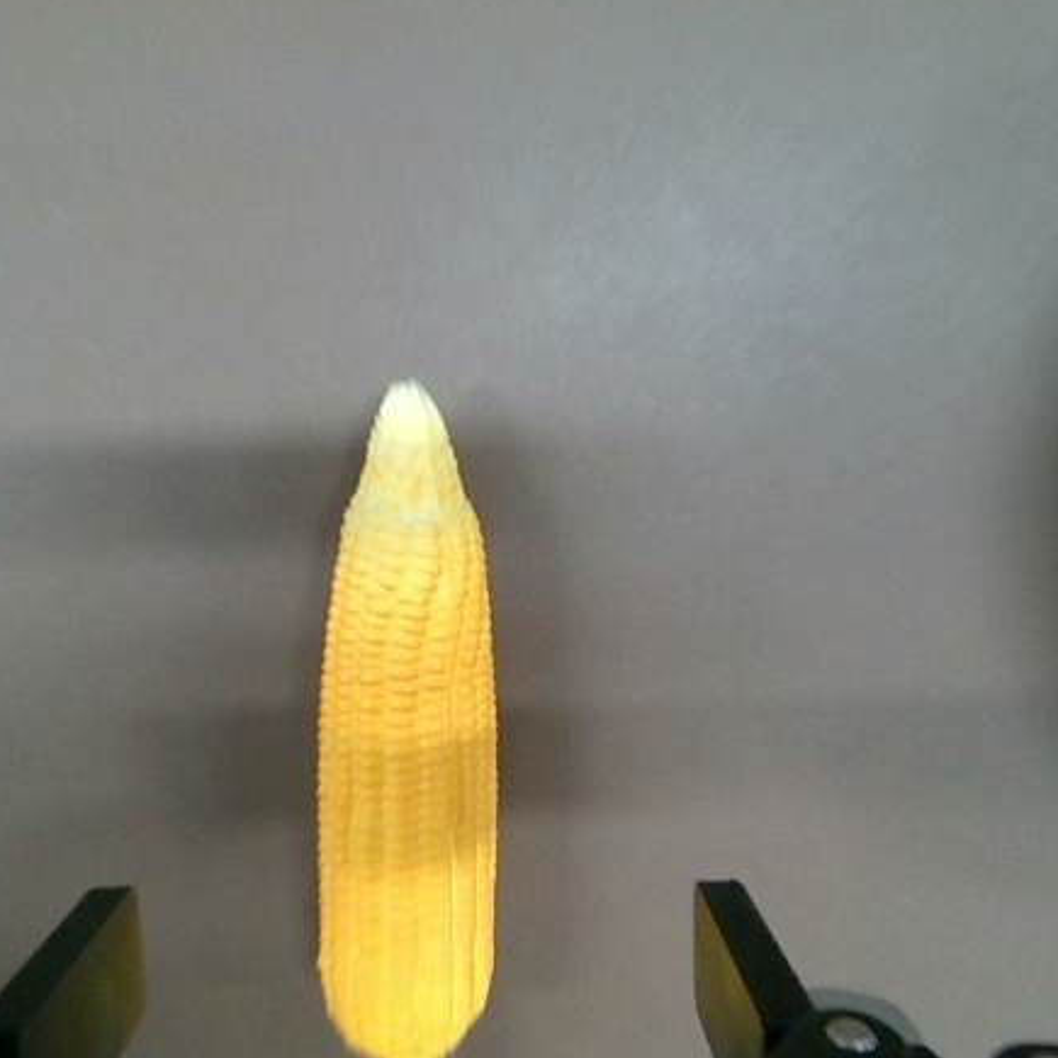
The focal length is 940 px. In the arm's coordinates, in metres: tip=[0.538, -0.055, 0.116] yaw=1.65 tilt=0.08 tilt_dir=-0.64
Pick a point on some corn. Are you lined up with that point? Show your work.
Corn: pixel (412, 747)
Spot straight below the gripper: (453, 734)
Gap right in the image ≈ -0.011 m
Gap up in the image ≈ -0.003 m
Image right, in the arm's axes = (cos(yaw), sin(yaw)) = (cos(1.65), sin(1.65)) = (-0.079, 0.997)
Image up, in the arm's axes = (-sin(yaw), cos(yaw)) = (-0.997, -0.079)
Move = gap right × image right + gap up × image up = -0.011 × (-0.079, 0.997) + (-0.003) × (-0.997, -0.079) = (0.004, -0.011) m
New position = tip + move = (0.538, -0.055) + (0.004, -0.011) = (0.542, -0.066) m
Distance to move = √(0.004² + (-0.011)²) = 0.012 m
Lined up (within 0.02 m)? 0.012 < 0.02, so yes
